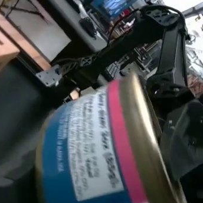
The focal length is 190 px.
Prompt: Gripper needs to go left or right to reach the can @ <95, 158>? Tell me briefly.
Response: My answer: left.

